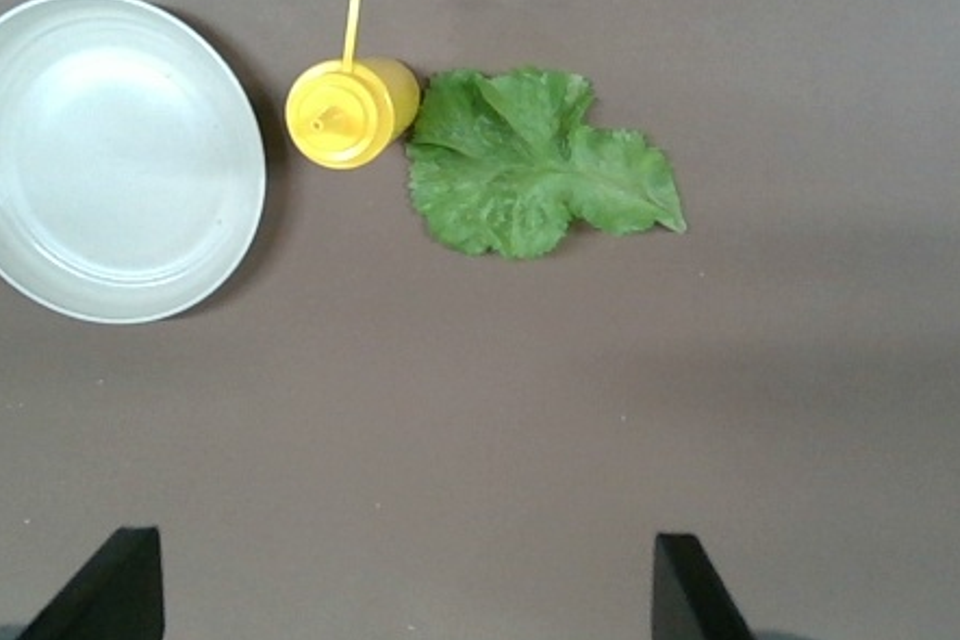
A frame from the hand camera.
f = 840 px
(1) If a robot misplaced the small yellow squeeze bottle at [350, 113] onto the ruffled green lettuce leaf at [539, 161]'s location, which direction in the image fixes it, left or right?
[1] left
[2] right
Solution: 1
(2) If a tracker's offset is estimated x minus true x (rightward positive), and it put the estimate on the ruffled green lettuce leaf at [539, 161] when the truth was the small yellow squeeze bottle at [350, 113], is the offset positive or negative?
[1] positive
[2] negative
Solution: 1
